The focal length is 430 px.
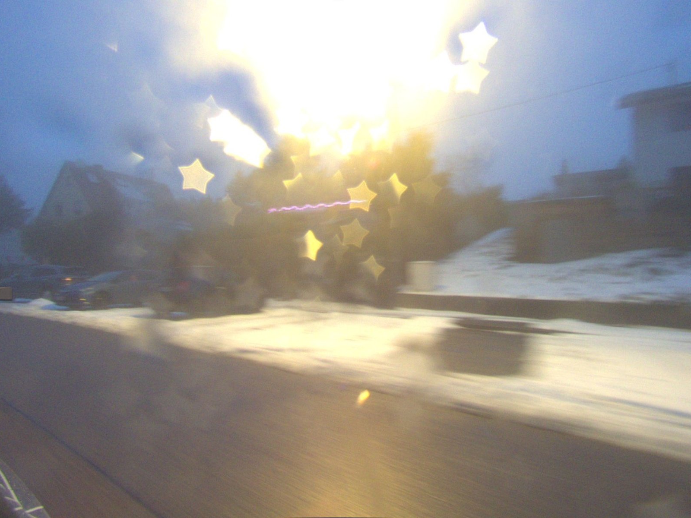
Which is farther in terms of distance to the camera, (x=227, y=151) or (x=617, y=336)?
(x=617, y=336)

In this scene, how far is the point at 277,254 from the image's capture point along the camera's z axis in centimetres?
1587

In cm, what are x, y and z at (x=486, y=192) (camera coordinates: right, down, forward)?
(795, -363, 2433)

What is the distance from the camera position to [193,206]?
221ft

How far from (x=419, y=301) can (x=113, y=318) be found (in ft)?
29.5

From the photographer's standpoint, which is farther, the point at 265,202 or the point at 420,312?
the point at 265,202

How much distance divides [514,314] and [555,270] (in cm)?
266

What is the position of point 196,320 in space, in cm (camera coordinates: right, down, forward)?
(-393, 156, 1136)

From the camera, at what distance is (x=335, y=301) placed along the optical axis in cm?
1463

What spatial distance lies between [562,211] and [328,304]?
321 inches

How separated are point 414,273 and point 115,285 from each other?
10.8 metres

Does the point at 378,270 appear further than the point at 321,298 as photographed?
No

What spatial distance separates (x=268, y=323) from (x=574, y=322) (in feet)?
24.1

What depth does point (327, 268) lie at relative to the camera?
14430 mm

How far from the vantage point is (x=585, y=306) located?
1037 centimetres

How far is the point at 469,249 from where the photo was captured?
1680 cm

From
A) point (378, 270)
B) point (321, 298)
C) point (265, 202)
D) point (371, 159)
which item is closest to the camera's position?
point (371, 159)

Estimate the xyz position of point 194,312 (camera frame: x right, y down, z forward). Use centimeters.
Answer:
(-404, 139, 1147)

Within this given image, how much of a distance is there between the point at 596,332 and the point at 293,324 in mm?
6852

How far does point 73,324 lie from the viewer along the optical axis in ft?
36.2

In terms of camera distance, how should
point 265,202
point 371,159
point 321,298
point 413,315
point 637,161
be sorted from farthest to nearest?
point 265,202, point 637,161, point 321,298, point 413,315, point 371,159

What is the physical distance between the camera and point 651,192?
503 inches

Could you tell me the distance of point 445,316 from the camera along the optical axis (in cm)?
1190
